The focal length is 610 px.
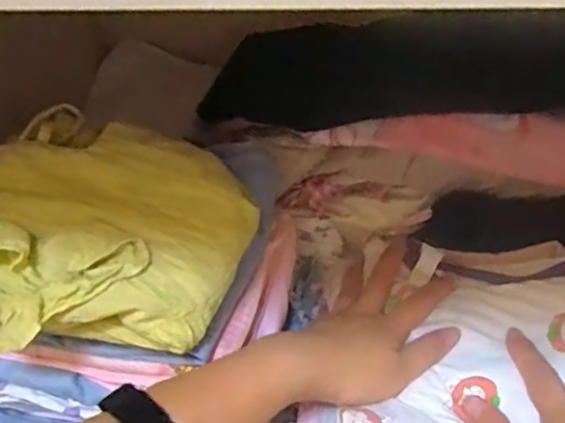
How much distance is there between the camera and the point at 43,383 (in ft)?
1.376

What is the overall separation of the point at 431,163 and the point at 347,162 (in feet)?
0.223

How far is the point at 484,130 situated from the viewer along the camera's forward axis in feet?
1.573

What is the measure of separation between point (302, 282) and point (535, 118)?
22.2 cm

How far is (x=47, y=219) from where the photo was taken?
0.417m

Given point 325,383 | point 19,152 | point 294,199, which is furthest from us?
point 294,199

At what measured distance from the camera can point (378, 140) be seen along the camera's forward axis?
1.603 ft

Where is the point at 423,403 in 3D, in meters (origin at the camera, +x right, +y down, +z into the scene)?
(0.091, 0.123, 0.380)

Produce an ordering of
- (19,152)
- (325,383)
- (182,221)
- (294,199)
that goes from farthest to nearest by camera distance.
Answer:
(294,199) → (19,152) → (182,221) → (325,383)

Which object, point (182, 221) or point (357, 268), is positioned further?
point (357, 268)

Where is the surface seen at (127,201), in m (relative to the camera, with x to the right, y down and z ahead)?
(-0.105, -0.006, 0.422)

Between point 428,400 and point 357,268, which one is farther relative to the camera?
point 357,268

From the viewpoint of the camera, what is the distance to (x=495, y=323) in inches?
16.69

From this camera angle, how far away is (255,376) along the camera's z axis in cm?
33.1

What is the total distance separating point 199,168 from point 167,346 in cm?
13.1

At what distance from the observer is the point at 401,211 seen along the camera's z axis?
21.35 inches

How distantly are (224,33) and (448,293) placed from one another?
43.5cm

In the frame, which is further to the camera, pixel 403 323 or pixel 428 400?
pixel 403 323

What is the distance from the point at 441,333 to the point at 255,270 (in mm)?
137

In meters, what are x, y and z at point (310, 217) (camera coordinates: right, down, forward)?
(0.025, 0.006, 0.526)

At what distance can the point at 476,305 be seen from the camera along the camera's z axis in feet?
1.431

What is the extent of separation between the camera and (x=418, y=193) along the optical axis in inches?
20.57

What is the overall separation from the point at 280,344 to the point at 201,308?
0.052m
